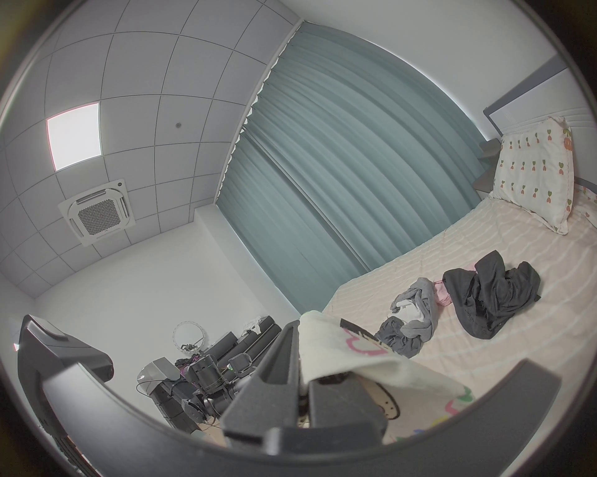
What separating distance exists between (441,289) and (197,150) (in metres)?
2.76

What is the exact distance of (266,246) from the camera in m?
2.58

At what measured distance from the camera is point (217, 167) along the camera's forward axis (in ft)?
7.78

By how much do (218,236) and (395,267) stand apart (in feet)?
9.06

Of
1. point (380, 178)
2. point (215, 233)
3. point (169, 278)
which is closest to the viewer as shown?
point (380, 178)

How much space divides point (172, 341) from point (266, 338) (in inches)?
56.86

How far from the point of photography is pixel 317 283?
221.7 centimetres

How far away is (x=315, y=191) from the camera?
1.74 meters

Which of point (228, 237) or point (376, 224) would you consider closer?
point (376, 224)

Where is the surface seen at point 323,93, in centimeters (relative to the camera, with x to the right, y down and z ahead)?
(24.8, -145.2, 125.9)

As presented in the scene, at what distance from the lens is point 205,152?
195.0cm

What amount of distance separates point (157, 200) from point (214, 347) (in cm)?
229.2

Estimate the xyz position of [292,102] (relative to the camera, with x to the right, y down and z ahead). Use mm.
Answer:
(-71, -1529, 1469)

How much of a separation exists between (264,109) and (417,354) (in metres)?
2.57

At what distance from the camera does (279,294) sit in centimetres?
279.0

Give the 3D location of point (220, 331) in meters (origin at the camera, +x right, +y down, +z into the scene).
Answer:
(-1.230, 1.472, 2.186)

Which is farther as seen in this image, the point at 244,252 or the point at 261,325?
the point at 244,252

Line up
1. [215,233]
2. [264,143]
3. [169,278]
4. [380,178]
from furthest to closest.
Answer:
[215,233] → [169,278] → [264,143] → [380,178]

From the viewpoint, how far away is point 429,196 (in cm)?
111.8

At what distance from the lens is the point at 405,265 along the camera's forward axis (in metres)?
1.02

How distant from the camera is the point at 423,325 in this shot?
45.0cm

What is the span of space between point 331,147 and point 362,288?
135.9 centimetres

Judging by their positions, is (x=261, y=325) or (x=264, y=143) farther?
(x=261, y=325)
